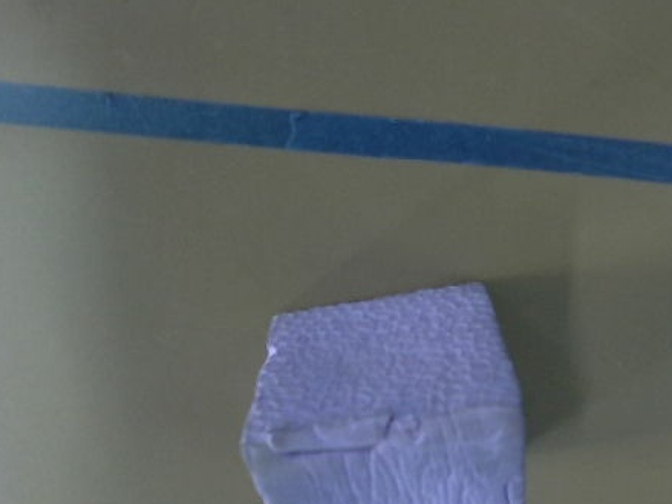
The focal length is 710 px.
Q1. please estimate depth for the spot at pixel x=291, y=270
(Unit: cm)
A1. 19.1 cm

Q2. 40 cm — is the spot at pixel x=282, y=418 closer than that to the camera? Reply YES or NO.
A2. YES

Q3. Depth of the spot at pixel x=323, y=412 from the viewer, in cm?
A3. 14.7 cm

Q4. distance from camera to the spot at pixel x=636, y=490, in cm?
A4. 21.7 cm

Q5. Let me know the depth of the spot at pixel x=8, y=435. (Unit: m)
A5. 0.216 m

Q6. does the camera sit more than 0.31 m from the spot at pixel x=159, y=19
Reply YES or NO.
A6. NO

